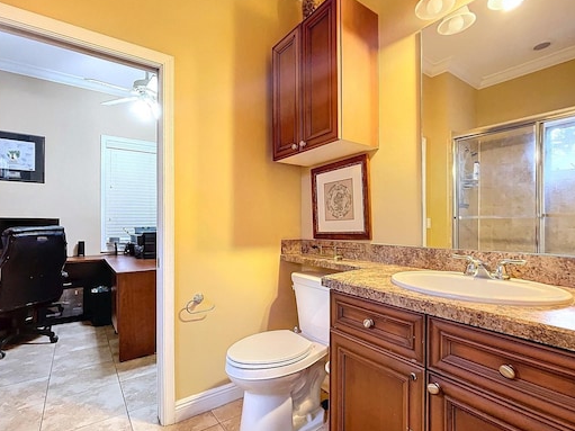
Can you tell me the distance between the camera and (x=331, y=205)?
1.97 m

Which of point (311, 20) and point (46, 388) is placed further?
point (46, 388)

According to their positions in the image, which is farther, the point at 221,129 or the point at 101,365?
the point at 101,365

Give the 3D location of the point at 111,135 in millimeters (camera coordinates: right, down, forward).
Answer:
(-2200, -1001, 3724)

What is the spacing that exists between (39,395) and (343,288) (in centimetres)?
217

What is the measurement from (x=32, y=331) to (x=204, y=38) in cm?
303

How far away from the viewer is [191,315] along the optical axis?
5.72ft

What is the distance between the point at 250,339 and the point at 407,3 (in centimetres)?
201

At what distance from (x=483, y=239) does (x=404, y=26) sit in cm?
117

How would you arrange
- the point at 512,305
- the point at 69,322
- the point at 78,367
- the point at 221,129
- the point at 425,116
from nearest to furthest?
the point at 512,305 < the point at 425,116 < the point at 221,129 < the point at 78,367 < the point at 69,322

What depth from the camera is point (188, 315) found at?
173 cm

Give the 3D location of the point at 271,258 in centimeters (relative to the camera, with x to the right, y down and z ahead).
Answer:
(-11, 30, 208)

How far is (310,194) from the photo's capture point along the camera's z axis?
217 cm

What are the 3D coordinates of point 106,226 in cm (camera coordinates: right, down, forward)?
(-223, 14, 365)

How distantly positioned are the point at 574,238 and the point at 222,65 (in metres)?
1.94

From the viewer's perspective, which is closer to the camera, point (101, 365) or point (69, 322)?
point (101, 365)

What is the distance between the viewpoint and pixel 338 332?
46.9 inches

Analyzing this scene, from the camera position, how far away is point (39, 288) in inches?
103

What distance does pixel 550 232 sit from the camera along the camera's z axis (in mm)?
1096

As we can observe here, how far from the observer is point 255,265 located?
6.59 feet

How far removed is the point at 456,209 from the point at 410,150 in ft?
1.33

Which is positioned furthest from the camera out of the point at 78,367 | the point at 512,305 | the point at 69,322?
the point at 69,322

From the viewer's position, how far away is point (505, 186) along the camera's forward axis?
3.98 ft
